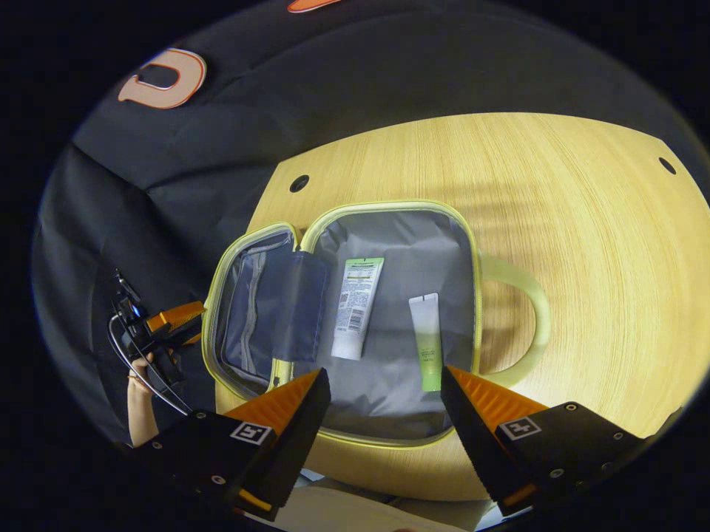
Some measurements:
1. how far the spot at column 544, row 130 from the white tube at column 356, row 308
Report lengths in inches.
About 19 inches.
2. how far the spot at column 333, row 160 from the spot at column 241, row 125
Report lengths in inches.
About 10 inches.
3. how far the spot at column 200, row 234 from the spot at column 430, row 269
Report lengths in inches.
About 29 inches.
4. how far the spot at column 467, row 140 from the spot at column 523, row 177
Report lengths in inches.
About 5 inches.
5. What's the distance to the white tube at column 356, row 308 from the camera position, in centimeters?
Somewhere near 29 centimeters.
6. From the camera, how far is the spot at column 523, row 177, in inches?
Looks like 10 inches.
